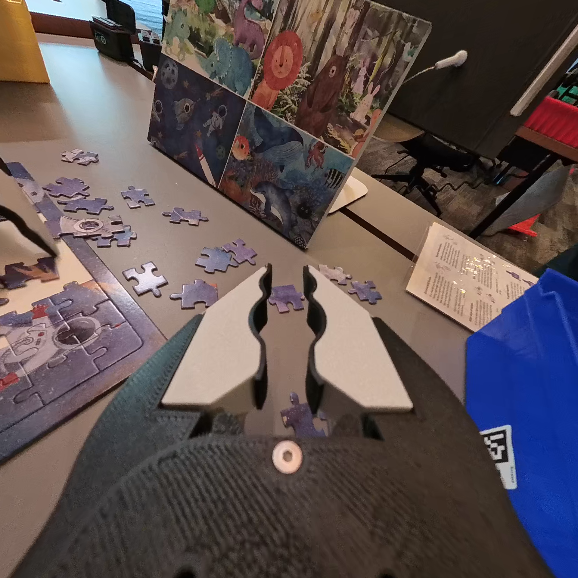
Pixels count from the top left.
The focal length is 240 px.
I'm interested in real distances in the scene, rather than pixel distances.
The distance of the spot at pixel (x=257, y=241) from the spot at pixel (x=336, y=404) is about 0.248 meters.
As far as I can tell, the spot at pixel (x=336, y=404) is 0.069 meters from the camera.
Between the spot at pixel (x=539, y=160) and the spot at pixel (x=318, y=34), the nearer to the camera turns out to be the spot at pixel (x=318, y=34).
